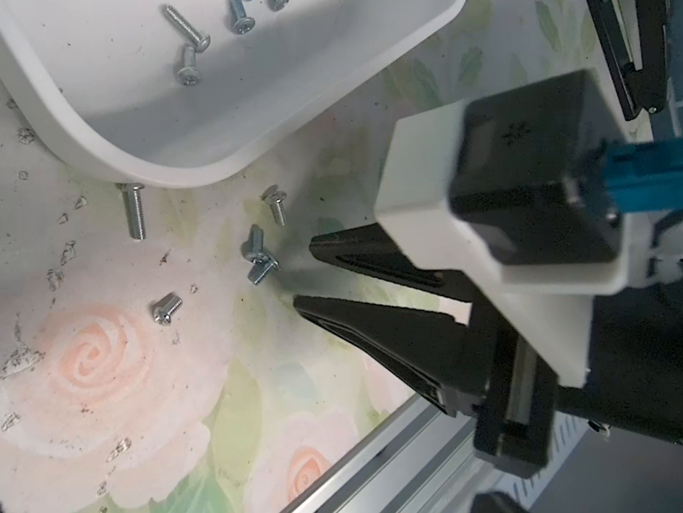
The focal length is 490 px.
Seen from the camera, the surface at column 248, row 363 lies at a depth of 24.1 cm.
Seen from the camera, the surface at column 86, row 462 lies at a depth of 18.4 cm.
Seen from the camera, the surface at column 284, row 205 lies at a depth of 25.6 cm.
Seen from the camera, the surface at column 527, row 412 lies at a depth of 17.5 cm.
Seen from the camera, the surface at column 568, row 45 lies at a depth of 50.9 cm.
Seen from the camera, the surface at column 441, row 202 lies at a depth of 11.9 cm.
